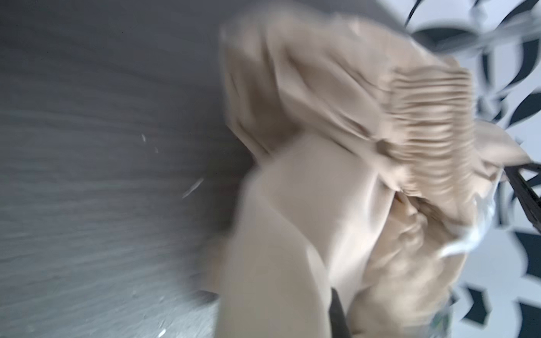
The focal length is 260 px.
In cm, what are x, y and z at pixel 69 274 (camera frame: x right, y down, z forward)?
(-13.4, 6.7, 20.7)

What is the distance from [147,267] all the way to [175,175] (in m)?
0.073

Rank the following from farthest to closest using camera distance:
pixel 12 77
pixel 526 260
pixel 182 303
pixel 526 260, pixel 182 303, pixel 12 77

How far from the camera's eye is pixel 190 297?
0.256 m

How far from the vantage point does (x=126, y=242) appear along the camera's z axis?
8.91 inches

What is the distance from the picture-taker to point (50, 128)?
0.199 m

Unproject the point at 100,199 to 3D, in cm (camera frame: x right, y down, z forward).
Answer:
(-12.2, 2.0, 21.6)

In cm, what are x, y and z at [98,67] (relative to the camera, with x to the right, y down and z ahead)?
(-12.4, -7.1, 21.3)

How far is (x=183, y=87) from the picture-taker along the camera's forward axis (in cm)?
24.9

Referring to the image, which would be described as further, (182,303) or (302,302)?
(182,303)

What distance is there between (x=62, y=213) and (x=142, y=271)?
69 mm

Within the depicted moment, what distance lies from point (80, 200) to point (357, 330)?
0.205 meters

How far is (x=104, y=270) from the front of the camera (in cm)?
21.8

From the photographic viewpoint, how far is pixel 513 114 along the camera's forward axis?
557 mm

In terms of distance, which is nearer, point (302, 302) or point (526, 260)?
point (302, 302)

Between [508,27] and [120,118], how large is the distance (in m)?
0.841

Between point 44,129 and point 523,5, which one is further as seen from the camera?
point 523,5

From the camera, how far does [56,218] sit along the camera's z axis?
202mm

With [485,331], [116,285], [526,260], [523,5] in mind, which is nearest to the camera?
[116,285]

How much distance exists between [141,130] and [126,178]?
3.7 cm

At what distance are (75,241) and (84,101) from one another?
9.2 cm

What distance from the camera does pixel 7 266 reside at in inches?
7.49

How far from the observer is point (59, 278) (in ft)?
0.669
